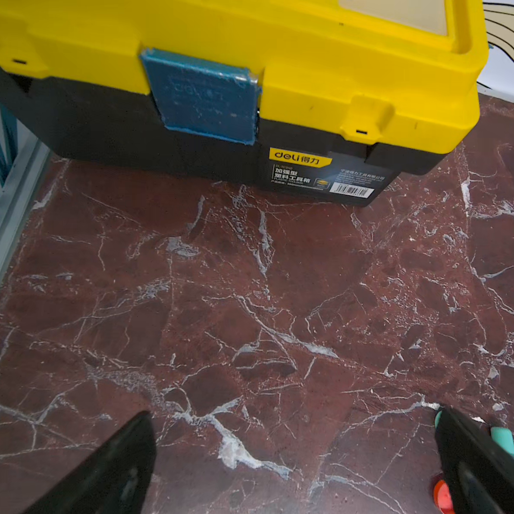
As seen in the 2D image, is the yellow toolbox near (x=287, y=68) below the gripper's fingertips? No.
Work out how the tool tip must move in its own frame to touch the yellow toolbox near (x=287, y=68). 0.006 meters to the left, 0.104 meters up, 0.135 meters forward.
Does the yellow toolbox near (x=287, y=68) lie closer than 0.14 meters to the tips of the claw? No.
